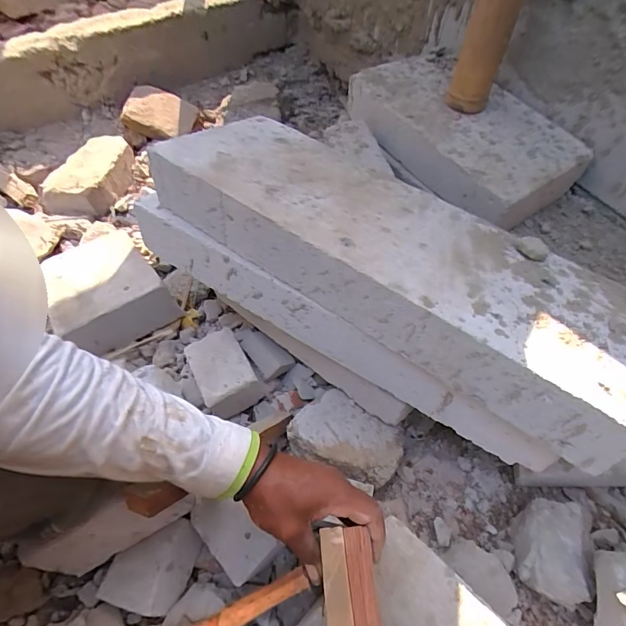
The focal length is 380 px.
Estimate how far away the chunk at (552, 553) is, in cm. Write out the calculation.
Edges: (567, 501), (567, 608)
Actual size ≈ 13.1 cm
Apparent size = 608 - 501 = 107 px
Distance from the camera = focal length * actual size / apparent size = 380 * 13.1 / 107 = 46.5 cm
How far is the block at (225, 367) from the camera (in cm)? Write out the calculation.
Edges: (201, 338), (244, 411)
Actual size ≈ 12.2 cm
Apparent size = sqrt((244 - 201)^2 + (411 - 338)^2) = 85 px
Distance from the camera = focal length * actual size / apparent size = 380 * 12.2 / 85 = 54.5 cm
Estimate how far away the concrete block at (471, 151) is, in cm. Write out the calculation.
Edges: (362, 70), (555, 201)
Actual size ≈ 40.6 cm
Apparent size = sqrt((555 - 362)^2 + (201 - 70)^2) = 233 px
Distance from the camera = focal length * actual size / apparent size = 380 * 40.6 / 233 = 66.2 cm
